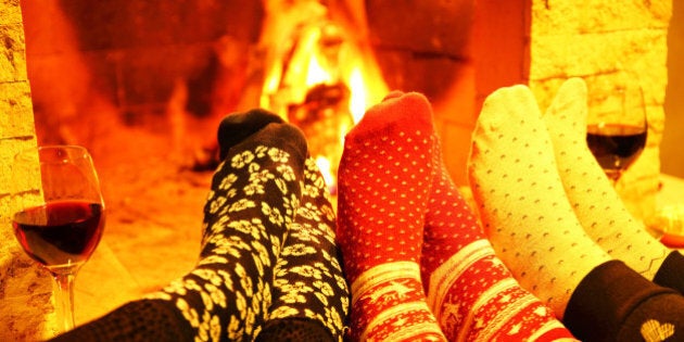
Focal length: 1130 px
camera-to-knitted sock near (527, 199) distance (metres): 1.23
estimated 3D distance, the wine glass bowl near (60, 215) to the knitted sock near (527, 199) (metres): 0.51
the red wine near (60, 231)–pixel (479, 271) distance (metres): 0.41
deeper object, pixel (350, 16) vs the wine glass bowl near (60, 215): pixel (350, 16)
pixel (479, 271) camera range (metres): 1.13
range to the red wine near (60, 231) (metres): 0.97
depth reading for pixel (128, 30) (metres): 1.72
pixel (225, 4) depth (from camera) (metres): 1.76
